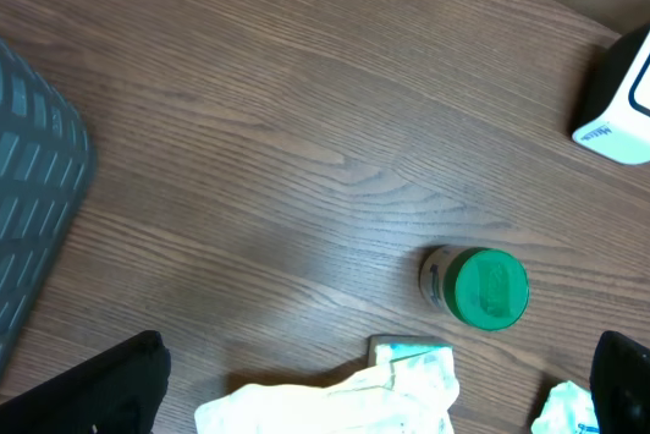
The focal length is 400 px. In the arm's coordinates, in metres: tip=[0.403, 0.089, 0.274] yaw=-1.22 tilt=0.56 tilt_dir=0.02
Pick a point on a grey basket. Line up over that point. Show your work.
Grey basket: pixel (33, 158)
Going straight down, the gripper lands at: (298, 272)
Error right in the picture: about -0.161 m
Error up in the picture: about 0.074 m
Picture right, in the arm's axes = (cos(yaw), sin(yaw)) = (cos(-1.22), sin(-1.22)) = (0.344, -0.939)
Picture up, in the arm's axes = (-sin(yaw), cos(yaw)) = (0.939, 0.344)
Move = error right * picture right + error up * picture up = -0.161 * (0.344, -0.939) + 0.074 * (0.939, 0.344) = (0.014, 0.177) m
Target = tip + move = (0.403, 0.089) + (0.014, 0.177) = (0.417, 0.266) m
Length of the move = sqrt(0.014^2 + 0.177^2) = 0.178 m
Already lined up (within 0.02 m)? 0.178 >= 0.02, so no
